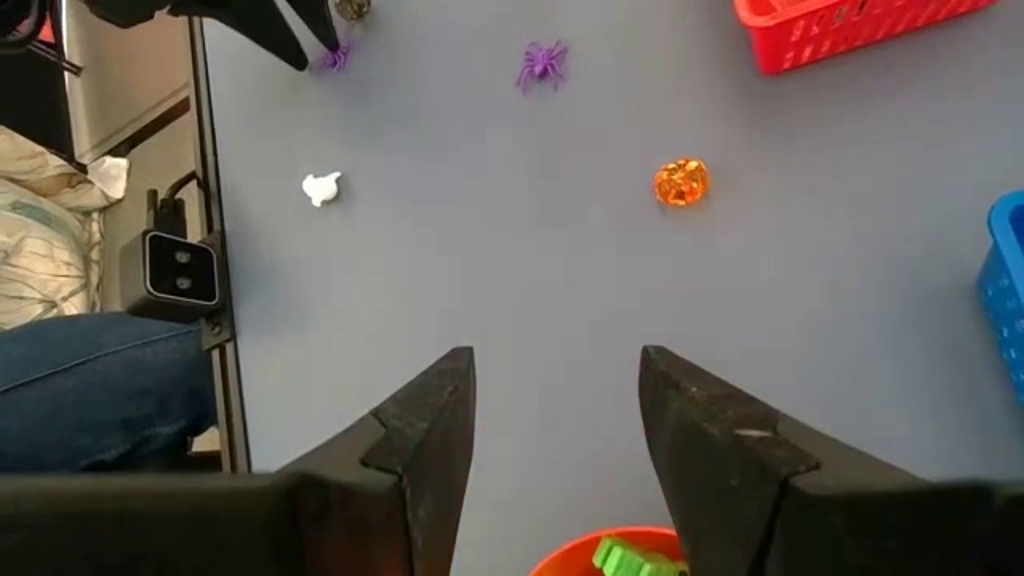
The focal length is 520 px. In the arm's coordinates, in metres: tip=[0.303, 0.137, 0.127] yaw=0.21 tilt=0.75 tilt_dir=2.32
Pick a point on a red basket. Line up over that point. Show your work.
Red basket: at (805, 31)
Going straight down, the gripper lands at: (663, 403)
Gap right in the picture ~ 0.071 m
Gap up in the picture ~ 0.138 m
Picture right, in the arm's axes = (cos(yaw), sin(yaw)) = (cos(0.21), sin(0.21)) = (0.978, 0.208)
Picture up, in the arm's axes = (-sin(yaw), cos(yaw)) = (-0.208, 0.978)
Move = gap right * picture right + gap up * picture up = 0.071 * (0.978, 0.208) + 0.138 * (-0.208, 0.978) = (0.041, 0.150) m
Goal = tip + move = (0.303, 0.137) + (0.041, 0.150) = (0.344, 0.287) m
Distance to move = sqrt(0.041**2 + 0.150**2) = 0.156 m
Lined up before the move (within 0.02 m)? 0.156 >= 0.02, so no
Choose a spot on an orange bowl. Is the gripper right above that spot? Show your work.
Orange bowl: at (634, 535)
Going straight down, the gripper lands at: (663, 403)
Gap right in the picture ~ -0.008 m
Gap up in the picture ~ -0.048 m
Picture right, in the arm's axes = (cos(yaw), sin(yaw)) = (cos(0.21), sin(0.21)) = (0.978, 0.208)
Picture up, in the arm's axes = (-sin(yaw), cos(yaw)) = (-0.208, 0.978)
Move = gap right * picture right + gap up * picture up = -0.008 * (0.978, 0.208) + (-0.048) * (-0.208, 0.978) = (0.002, -0.049) m
Goal = tip + move = (0.303, 0.137) + (0.002, -0.049) = (0.305, 0.088) m
Distance to move = sqrt(0.002**2 + (-0.049)**2) = 0.049 m
Lined up (within 0.02 m)? 0.049 >= 0.02, so no
